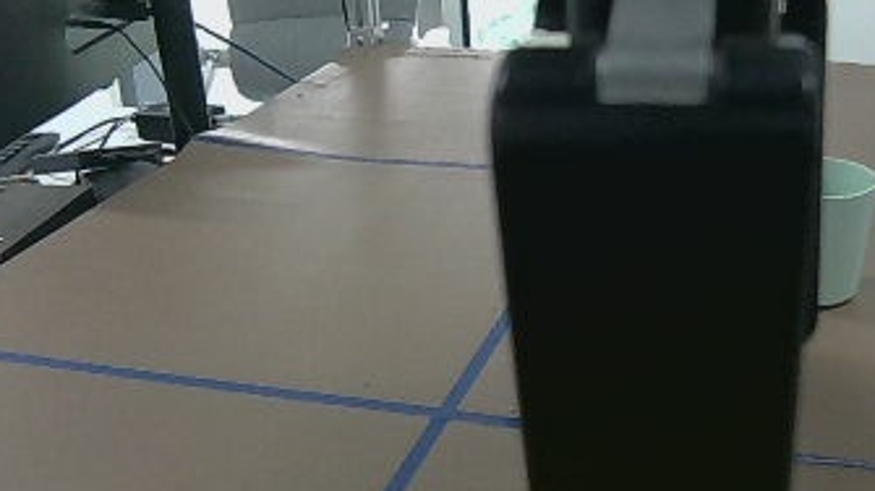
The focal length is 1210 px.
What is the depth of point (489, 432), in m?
0.68
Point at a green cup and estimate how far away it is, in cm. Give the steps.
Location: (847, 184)
Edges: (843, 300), (852, 162)
Size in the image = √((852 − 843)² + (300 − 162)²) = 138 px
True size ≈ 9.4 cm
Distance from the camera = focal length × true size / size in the image = 1210 × 9.4 / 138 = 82.4 cm
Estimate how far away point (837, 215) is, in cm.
78.4
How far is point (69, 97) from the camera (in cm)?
117.4
